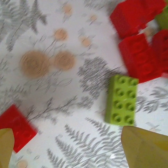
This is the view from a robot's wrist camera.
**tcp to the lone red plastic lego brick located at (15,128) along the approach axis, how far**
4.8 cm.

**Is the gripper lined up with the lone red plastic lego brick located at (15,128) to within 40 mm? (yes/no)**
No.

